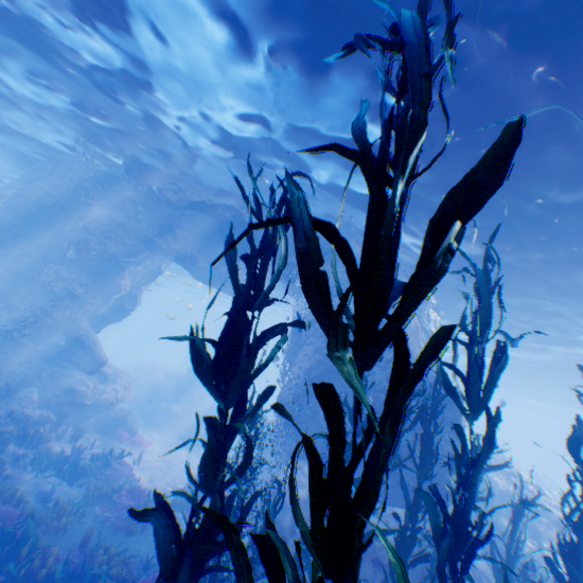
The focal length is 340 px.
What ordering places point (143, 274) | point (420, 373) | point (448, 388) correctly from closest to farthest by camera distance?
point (420, 373) < point (448, 388) < point (143, 274)

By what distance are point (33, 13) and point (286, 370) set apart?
47.0 ft

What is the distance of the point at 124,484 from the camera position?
12530 millimetres

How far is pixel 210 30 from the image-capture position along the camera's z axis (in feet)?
25.6

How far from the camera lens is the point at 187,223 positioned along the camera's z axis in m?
16.9

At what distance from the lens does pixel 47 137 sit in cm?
1555

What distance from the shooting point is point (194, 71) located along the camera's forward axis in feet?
29.8

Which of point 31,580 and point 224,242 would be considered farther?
point 224,242

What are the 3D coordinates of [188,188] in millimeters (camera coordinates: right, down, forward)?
(-4398, -4372, 14573)

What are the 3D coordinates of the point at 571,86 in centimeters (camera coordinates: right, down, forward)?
(524, -382, 650)

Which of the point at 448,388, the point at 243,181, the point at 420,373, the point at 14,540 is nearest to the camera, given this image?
the point at 420,373

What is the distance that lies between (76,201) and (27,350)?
7654mm

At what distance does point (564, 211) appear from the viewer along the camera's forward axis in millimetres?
9659

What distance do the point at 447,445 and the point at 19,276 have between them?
20721 mm

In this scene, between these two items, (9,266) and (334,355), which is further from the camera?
(9,266)

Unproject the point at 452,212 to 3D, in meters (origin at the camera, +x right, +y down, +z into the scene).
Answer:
(0.80, -0.39, 1.72)

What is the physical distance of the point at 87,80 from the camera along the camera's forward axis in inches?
425

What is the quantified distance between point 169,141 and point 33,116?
252 inches

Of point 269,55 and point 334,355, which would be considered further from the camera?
point 269,55

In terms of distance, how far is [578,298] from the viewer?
14.2 m

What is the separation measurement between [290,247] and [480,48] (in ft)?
31.2

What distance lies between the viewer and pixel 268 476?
15955 mm

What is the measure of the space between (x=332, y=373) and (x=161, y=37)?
37.6 feet
